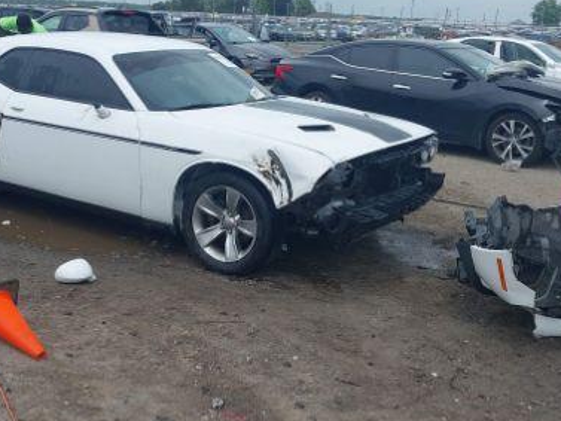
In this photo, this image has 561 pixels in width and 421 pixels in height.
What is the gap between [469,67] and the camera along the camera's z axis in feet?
32.2

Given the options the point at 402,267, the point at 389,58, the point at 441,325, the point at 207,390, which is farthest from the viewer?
the point at 389,58

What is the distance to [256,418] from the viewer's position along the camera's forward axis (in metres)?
3.49

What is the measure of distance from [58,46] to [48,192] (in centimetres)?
117

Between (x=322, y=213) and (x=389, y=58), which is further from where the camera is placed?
(x=389, y=58)

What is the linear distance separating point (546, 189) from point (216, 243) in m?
4.65

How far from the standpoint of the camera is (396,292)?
5166 mm

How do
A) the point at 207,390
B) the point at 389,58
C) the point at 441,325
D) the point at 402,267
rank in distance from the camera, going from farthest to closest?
the point at 389,58 > the point at 402,267 > the point at 441,325 > the point at 207,390

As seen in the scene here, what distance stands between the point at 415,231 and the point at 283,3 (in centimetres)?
5710

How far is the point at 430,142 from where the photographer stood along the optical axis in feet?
19.6

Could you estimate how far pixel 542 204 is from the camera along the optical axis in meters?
7.75

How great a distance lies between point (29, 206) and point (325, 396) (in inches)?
155

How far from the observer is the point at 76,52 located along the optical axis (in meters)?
5.79

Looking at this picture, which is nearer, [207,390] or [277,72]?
[207,390]

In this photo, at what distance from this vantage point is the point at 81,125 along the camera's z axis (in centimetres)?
551

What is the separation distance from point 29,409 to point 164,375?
694mm

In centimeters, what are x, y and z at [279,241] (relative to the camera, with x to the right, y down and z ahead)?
(-1, 20, 500)

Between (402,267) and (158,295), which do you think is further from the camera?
(402,267)

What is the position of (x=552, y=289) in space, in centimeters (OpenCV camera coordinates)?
(153, 44, 445)

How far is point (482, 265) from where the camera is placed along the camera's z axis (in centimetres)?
443

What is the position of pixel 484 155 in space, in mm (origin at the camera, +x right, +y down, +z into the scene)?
(2691, -737, 10247)

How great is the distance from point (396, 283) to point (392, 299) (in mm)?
334

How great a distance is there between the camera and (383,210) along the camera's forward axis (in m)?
5.23
